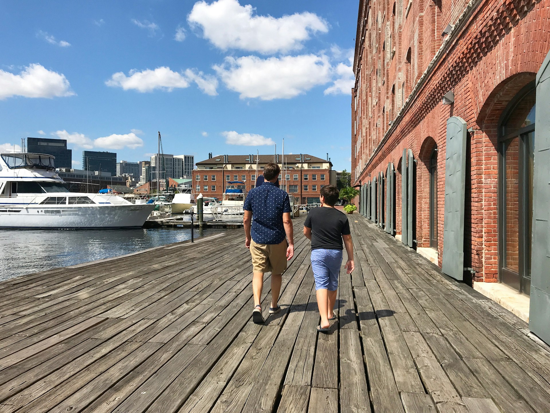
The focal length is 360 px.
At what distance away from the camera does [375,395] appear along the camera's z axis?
255 cm

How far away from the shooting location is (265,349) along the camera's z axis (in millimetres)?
3375

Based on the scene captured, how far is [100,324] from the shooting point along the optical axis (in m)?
4.09

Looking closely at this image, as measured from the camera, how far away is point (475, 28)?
541 cm

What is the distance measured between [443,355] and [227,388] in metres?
1.93

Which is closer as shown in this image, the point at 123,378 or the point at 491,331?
the point at 123,378

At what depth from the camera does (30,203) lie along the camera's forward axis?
96.5 ft

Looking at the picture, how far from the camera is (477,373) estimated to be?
289 centimetres

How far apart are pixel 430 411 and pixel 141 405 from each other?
1.90 meters

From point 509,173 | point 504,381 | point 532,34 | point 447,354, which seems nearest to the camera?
point 504,381

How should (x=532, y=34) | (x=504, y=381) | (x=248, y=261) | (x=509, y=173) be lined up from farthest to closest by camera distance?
(x=248, y=261), (x=509, y=173), (x=532, y=34), (x=504, y=381)

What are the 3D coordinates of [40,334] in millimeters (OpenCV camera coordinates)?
(-2401, 1313, 3723)

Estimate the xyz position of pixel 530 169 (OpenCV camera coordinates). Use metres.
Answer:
(3.32, -0.48, 4.73)

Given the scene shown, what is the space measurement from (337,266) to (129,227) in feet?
97.3

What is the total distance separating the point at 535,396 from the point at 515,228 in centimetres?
322

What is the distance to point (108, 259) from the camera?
333 inches

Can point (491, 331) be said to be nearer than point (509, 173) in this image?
Yes

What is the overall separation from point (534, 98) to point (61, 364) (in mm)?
5989

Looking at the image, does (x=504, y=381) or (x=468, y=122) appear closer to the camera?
(x=504, y=381)

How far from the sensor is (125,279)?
648 cm

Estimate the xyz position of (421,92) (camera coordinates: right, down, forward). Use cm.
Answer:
(365, -284, 908)

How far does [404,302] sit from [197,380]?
3.27 m

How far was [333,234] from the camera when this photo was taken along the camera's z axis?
12.6ft
